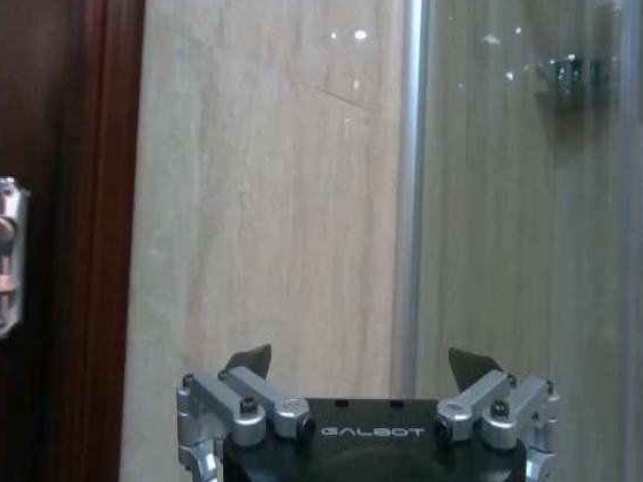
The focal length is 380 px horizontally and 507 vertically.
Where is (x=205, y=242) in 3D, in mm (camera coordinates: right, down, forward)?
(-158, 1, 523)

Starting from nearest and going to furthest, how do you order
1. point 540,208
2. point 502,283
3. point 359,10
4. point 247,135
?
point 247,135, point 359,10, point 502,283, point 540,208

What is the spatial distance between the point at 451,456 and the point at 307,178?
0.529 metres

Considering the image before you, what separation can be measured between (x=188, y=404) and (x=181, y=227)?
38.1cm

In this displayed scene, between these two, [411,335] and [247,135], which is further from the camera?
[411,335]

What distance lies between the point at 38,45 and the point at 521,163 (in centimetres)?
112.1

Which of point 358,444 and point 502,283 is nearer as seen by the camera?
point 358,444

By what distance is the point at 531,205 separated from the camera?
110.7cm

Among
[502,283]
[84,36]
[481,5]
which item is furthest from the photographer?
[502,283]

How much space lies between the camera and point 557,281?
4.014 feet

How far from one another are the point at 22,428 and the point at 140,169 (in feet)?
0.911

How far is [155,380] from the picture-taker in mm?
486

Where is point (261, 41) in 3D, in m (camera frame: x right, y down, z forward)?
(-0.091, -0.230, 0.578)

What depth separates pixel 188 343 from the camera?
20.03 inches

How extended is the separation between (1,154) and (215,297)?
283 mm

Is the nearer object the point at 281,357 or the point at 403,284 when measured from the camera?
the point at 281,357

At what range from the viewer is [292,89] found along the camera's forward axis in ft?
1.997

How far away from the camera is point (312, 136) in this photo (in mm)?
630

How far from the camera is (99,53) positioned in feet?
1.456

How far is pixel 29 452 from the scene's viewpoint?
1.580ft

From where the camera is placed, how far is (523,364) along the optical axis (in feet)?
3.548

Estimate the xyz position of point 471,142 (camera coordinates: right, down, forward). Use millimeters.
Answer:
(368, -182, 892)

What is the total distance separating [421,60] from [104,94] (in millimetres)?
582
